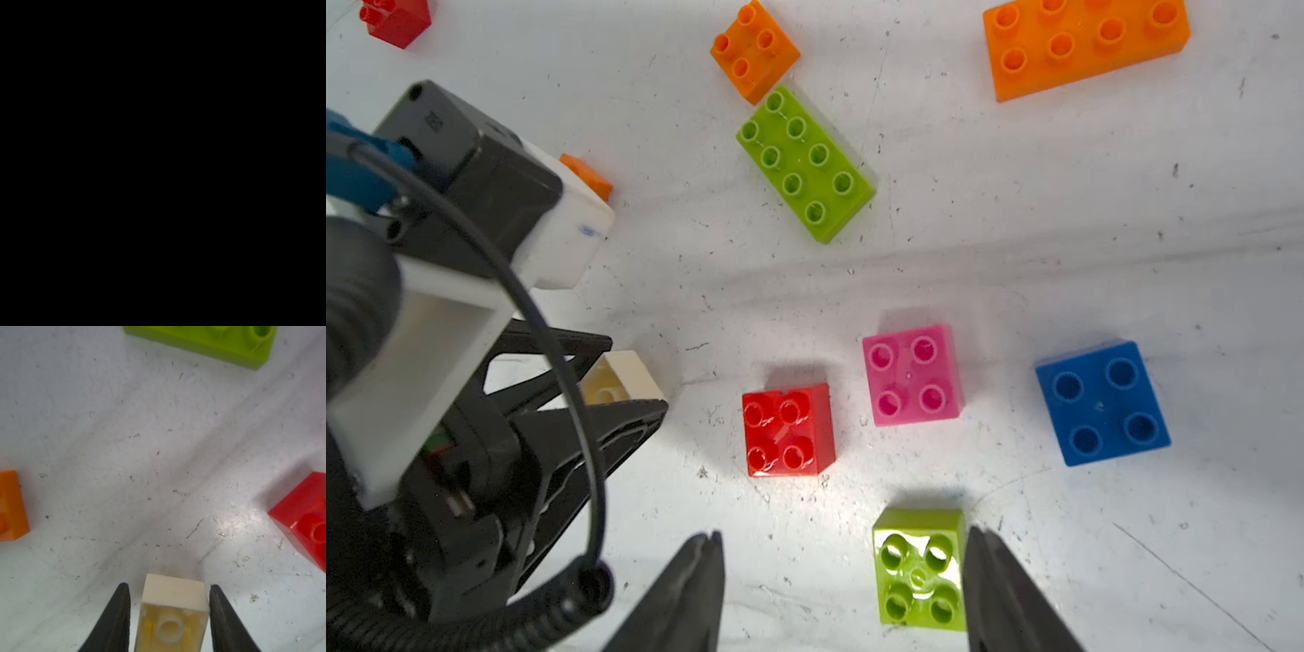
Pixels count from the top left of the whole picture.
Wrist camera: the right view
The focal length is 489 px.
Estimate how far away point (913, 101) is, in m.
0.205
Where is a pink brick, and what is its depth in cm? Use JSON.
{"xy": [913, 372], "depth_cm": 17.8}
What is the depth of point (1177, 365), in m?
0.166
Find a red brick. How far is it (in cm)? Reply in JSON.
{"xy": [787, 427], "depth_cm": 19.5}
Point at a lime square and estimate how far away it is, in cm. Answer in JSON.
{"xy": [919, 567], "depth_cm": 17.2}
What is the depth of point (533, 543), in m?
0.178
